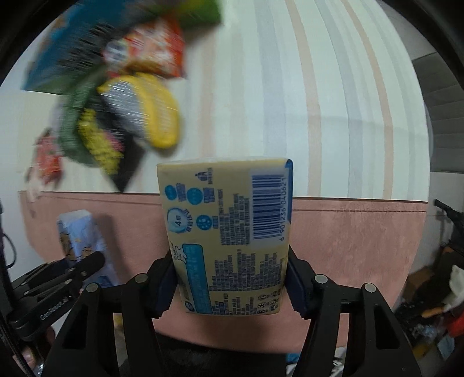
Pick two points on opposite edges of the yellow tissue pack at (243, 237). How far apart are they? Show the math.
Actual span ≈ 5.9 cm
Endpoints: (168, 240), (289, 236)
Span in the image = √((289 - 168)² + (240 - 236)²) = 121 px
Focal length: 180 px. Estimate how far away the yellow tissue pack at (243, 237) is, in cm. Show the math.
Depth = focal length × actual span / span in the image = 180 × 5.9 / 121 = 8.8 cm
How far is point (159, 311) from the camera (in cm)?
6.1
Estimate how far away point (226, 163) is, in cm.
7.3
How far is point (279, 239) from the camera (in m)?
0.082
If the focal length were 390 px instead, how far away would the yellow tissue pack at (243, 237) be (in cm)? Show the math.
Depth = focal length × actual span / span in the image = 390 × 5.9 / 121 = 19.0 cm
